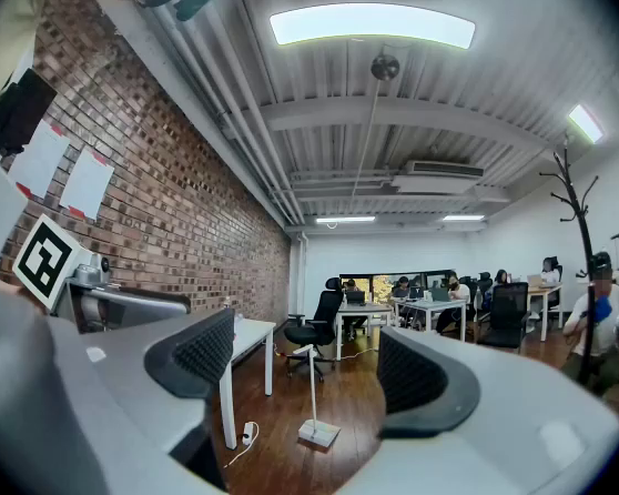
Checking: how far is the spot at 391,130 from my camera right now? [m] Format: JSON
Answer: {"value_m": 1.74}
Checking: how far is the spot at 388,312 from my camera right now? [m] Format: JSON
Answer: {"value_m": 2.26}
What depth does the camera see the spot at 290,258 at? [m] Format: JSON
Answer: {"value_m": 4.74}
